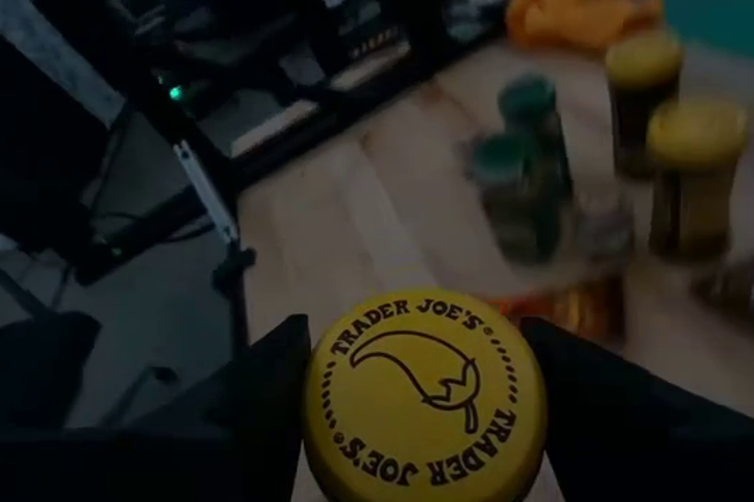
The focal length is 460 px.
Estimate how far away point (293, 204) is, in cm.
60.6
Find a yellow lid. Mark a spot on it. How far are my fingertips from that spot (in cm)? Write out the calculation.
Where the fingertips would meet: pixel (423, 333), depth ≈ 10.9 cm
Yellow lid: pixel (425, 394), depth ≈ 8.4 cm
Ahead = object depth - fingertip depth = 8.4 - 10.9 = -2.5 cm
Right of the fingertips ≈ -0.2 cm
Down from the fingertips ≈ 0.7 cm
Distance = √(ahead² + right² + down²) = √((-2.5)² + (-0.2)² + 0.7²) = 2.6 cm
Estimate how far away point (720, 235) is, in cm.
29.6
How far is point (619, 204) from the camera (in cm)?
30.6
